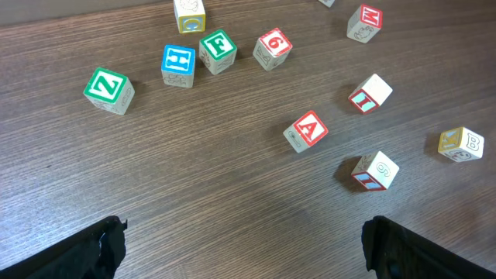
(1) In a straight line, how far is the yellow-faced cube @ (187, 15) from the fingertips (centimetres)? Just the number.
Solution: 24
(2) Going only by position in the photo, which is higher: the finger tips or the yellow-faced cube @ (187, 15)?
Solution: the yellow-faced cube @ (187, 15)
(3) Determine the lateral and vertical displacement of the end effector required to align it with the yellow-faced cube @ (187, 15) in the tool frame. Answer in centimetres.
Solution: left 7 and up 7
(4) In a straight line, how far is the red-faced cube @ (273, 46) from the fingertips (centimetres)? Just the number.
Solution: 22
